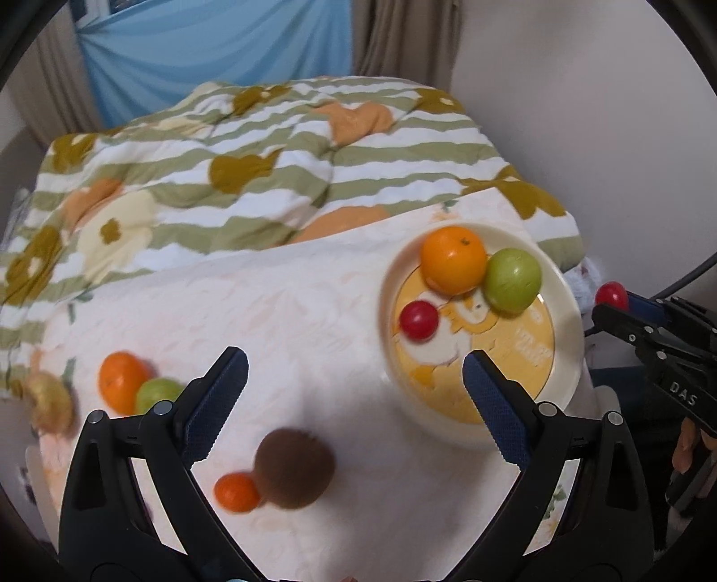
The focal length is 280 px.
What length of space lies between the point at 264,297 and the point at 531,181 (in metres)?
0.89

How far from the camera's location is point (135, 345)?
0.657 feet

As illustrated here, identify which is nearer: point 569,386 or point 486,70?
point 569,386

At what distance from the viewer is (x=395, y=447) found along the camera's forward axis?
175 mm

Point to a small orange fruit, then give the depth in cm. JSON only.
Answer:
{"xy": [236, 493], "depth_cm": 12.6}

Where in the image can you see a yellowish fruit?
(47, 401)

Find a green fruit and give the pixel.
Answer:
(157, 396)

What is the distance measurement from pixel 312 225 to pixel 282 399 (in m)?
0.35

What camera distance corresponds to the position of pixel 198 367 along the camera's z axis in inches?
7.82

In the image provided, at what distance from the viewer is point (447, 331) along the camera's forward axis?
218 mm

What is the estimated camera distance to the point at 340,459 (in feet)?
0.56

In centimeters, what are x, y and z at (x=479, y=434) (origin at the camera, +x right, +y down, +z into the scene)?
(8.7, 11.4, 15.7)

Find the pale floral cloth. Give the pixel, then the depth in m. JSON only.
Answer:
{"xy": [269, 323], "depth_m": 0.223}

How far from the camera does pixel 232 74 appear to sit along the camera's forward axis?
952 mm

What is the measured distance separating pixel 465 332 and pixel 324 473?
15.6 cm

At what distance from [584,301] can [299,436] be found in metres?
0.75

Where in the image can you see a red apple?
(611,294)

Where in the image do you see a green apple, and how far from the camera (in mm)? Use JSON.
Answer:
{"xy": [513, 280], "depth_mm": 197}

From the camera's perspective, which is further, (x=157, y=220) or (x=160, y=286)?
(x=157, y=220)

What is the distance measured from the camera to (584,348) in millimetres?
176

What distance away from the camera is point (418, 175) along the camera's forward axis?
58.1 centimetres

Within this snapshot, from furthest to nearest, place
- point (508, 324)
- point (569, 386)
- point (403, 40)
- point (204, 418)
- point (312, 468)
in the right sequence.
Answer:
point (403, 40) > point (508, 324) > point (569, 386) > point (312, 468) > point (204, 418)

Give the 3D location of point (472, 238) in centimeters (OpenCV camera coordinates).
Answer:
(9.3, -2.9, 20.6)
